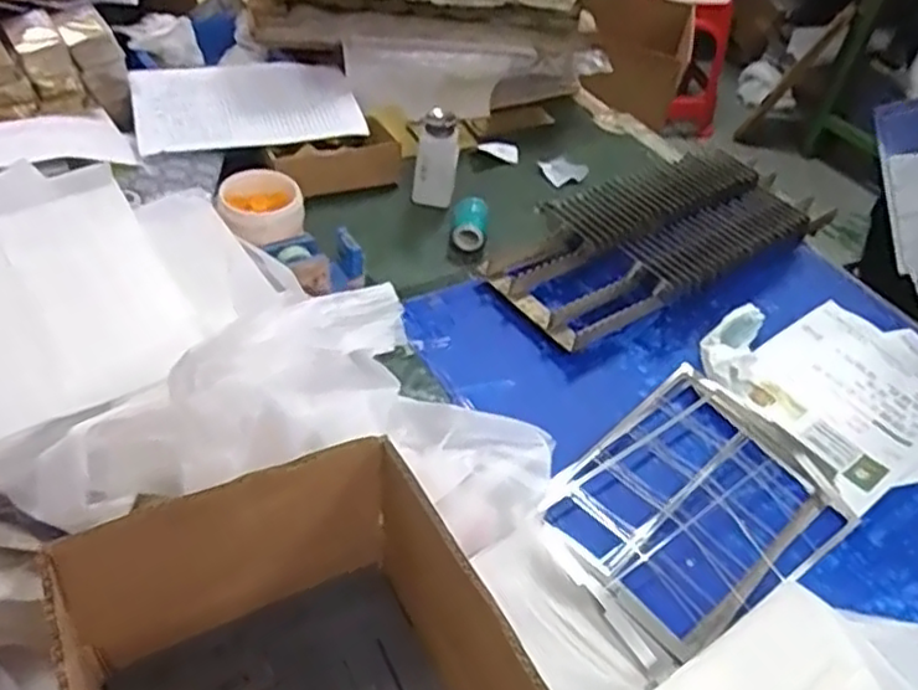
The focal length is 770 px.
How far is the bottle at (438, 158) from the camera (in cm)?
105.9
